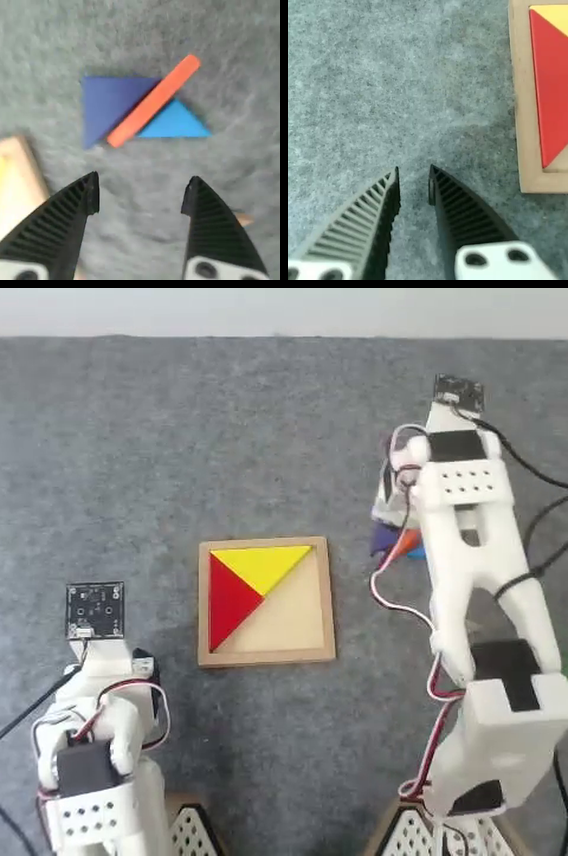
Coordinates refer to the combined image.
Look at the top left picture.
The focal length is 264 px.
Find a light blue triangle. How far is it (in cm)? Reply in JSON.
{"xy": [175, 122], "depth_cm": 16.8}
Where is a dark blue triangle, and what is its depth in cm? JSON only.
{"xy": [102, 105], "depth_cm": 17.1}
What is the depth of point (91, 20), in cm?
16.4
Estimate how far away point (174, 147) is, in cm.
18.0
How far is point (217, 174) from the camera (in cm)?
18.1
